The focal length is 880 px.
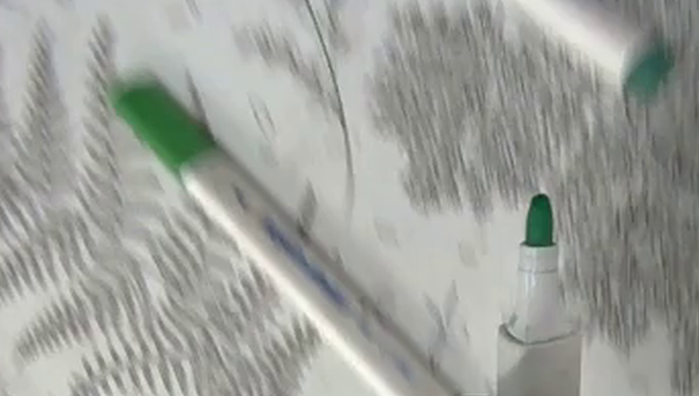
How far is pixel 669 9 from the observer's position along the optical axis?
0.611 feet

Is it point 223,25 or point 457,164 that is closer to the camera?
point 457,164

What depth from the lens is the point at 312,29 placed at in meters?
0.23

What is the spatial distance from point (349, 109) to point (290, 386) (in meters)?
0.07

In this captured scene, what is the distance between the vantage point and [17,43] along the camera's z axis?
0.884ft

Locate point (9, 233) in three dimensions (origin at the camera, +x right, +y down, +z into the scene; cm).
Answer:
(-9.3, 1.1, 27.5)

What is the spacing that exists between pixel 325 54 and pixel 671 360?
111 millimetres

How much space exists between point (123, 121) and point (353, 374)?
0.09 metres

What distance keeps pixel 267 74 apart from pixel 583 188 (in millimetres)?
85

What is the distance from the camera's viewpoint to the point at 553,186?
0.20 meters

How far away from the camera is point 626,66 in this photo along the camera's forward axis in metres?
0.18

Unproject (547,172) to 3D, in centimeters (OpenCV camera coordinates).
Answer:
(4.5, -0.6, 20.0)

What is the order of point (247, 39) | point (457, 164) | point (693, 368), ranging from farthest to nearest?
1. point (247, 39)
2. point (457, 164)
3. point (693, 368)

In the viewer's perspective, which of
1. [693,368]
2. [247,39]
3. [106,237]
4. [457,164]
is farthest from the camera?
[106,237]

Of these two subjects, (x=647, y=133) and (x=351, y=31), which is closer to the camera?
(x=647, y=133)

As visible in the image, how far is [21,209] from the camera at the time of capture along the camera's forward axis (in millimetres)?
273

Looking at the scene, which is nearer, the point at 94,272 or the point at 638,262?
the point at 638,262

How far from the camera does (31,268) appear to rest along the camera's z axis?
0.27 m

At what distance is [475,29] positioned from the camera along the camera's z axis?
207mm

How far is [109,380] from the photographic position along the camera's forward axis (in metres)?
0.26

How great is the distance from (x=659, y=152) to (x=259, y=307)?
0.363ft

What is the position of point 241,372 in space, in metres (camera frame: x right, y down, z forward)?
(-0.028, 0.046, 0.242)
